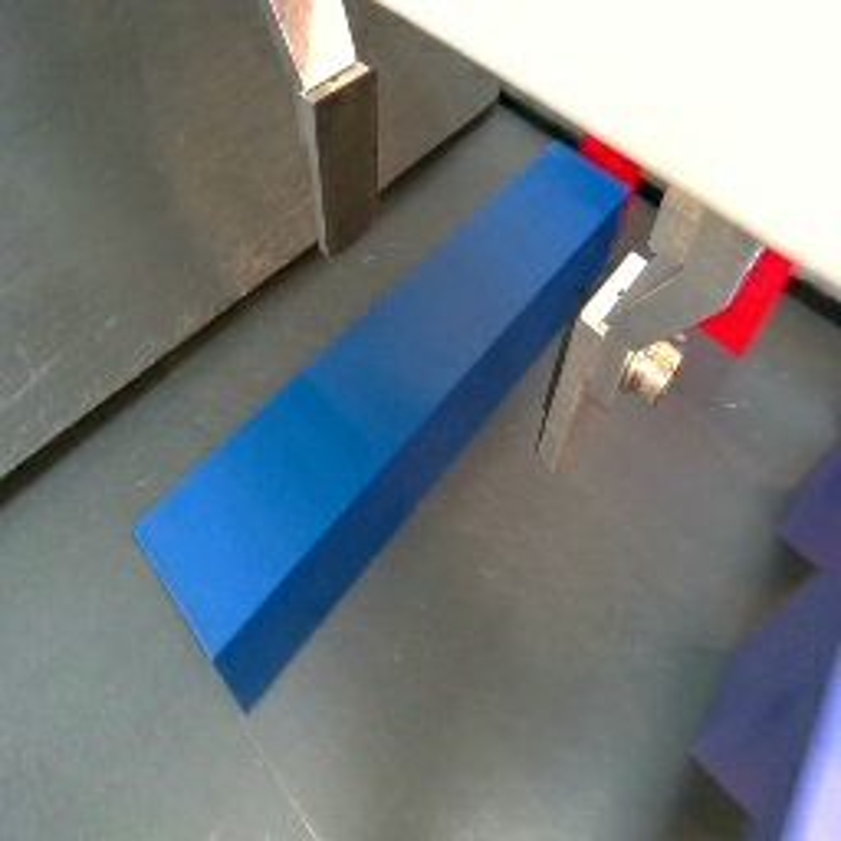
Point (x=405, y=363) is 4cm above the tabletop.
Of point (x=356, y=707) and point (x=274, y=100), point (x=274, y=100) is higher.
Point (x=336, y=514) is 4cm above the tabletop.
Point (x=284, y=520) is 4cm above the tabletop.
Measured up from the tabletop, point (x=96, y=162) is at 5cm.
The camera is 16cm above the tabletop.
